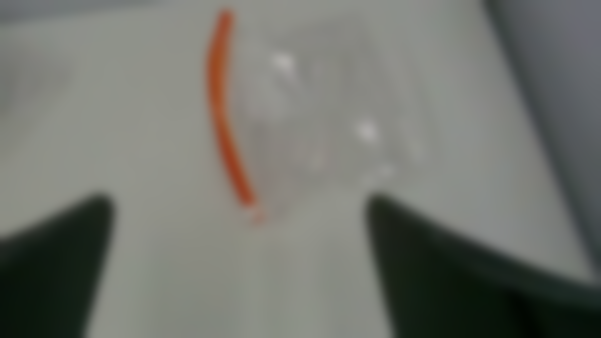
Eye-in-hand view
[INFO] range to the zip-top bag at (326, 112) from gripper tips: 44 cm
